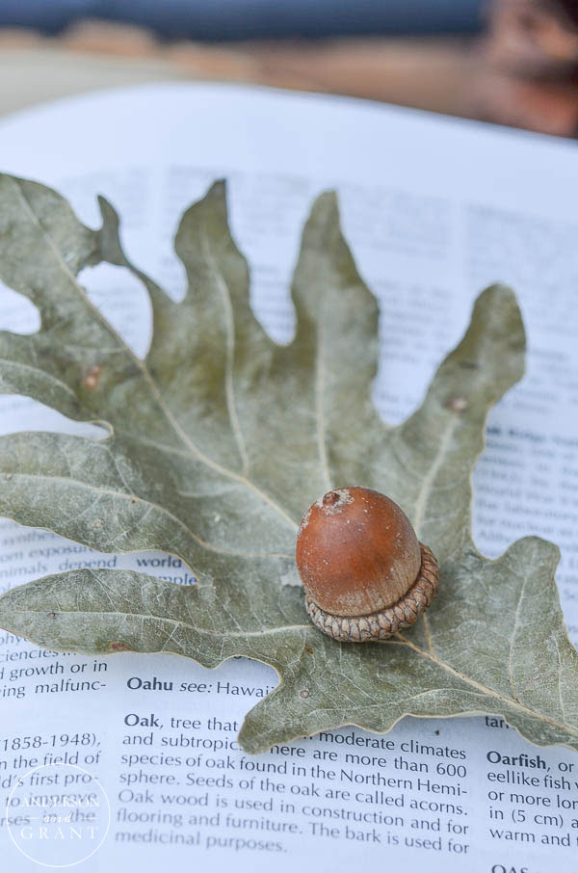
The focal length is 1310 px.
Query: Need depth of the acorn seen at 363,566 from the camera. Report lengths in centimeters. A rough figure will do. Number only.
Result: 18
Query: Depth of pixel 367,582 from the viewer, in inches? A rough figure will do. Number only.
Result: 7
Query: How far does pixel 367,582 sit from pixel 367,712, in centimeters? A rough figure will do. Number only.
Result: 2
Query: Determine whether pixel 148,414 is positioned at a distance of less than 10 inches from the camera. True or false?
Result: True.
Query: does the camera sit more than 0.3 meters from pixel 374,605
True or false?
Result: False.
